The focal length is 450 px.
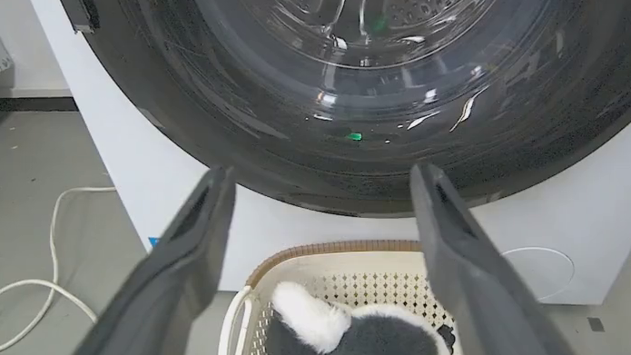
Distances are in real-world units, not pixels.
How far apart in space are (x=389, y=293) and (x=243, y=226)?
197 millimetres

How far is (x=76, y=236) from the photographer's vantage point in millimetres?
831

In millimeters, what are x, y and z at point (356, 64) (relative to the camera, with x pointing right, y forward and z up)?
(40, 431, 110)

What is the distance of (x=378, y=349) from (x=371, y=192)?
6.54 inches

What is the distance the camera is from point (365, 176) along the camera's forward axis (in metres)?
0.420

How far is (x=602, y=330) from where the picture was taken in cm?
57.4

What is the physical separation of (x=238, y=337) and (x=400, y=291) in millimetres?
199

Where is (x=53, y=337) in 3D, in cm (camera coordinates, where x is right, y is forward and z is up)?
(-38.6, 67.1, -23.5)

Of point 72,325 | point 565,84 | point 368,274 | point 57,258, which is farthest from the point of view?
point 57,258

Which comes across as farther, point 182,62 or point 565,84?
point 182,62

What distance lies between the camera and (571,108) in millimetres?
343

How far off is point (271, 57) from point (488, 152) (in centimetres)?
22.1

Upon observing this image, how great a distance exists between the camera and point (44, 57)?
1.113 m

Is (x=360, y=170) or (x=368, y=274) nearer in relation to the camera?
(x=360, y=170)

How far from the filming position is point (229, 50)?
1.363 feet

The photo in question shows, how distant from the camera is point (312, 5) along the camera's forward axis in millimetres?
403

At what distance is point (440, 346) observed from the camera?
46.4 centimetres
